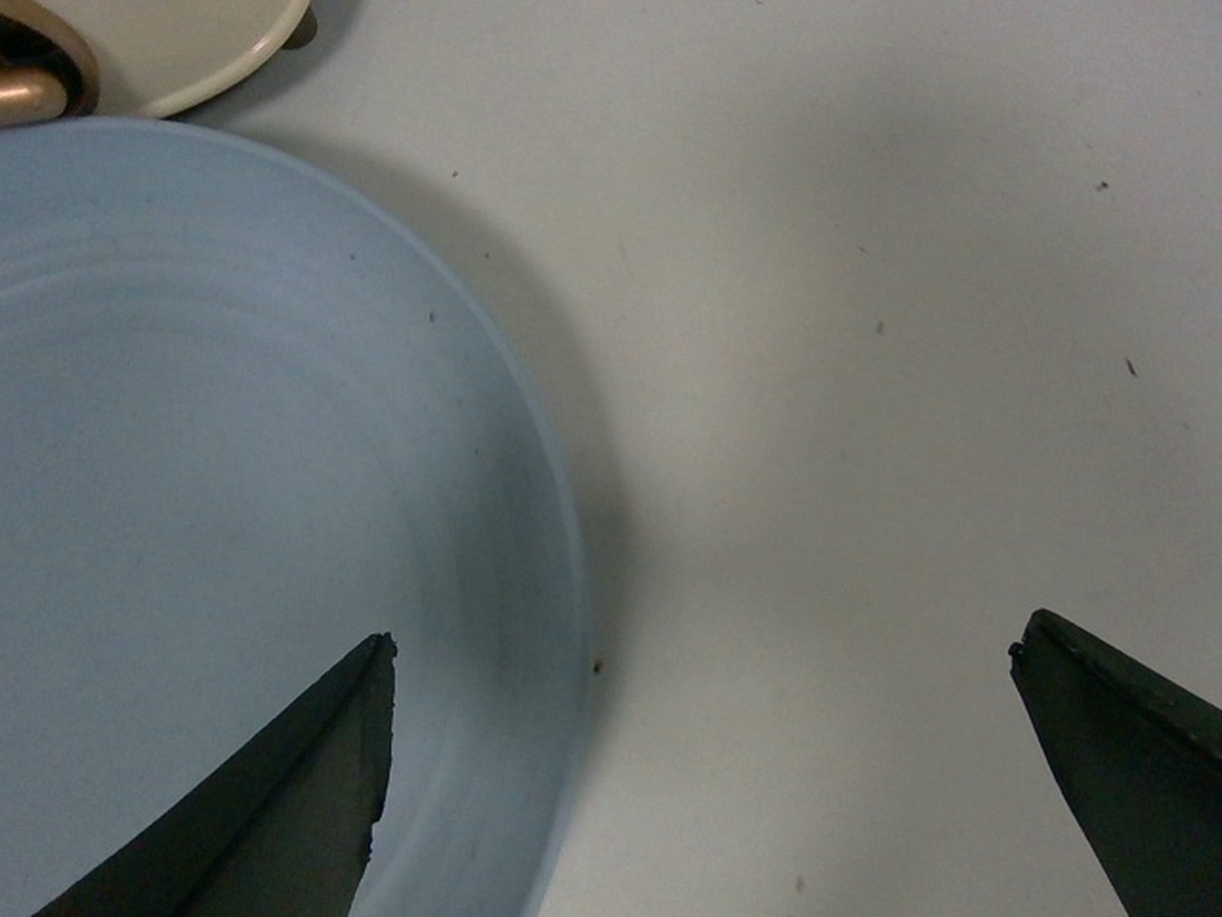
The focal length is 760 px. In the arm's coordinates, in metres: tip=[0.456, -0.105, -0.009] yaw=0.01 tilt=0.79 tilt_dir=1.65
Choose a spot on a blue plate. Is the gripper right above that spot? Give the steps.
Blue plate: at (277, 449)
Spot straight below the gripper: (665, 651)
Offset right in the image ~ -0.089 m
Offset up in the image ~ 0.043 m
Image right, in the arm's axes = (cos(yaw), sin(yaw)) = (cos(0.01), sin(0.01)) = (1.000, 0.010)
Image up, in the arm's axes = (-sin(yaw), cos(yaw)) = (-0.010, 1.000)
Move = offset right * image right + offset up * image up = -0.089 * (1.000, 0.010) + 0.043 * (-0.010, 1.000) = (-0.089, 0.042) m
Goal = tip + move = (0.456, -0.105) + (-0.089, 0.042) = (0.367, -0.063) m
Length of the move = sqrt((-0.089)**2 + 0.042**2) = 0.098 m
Lined up (within 0.02 m)? 0.098 >= 0.02, so no
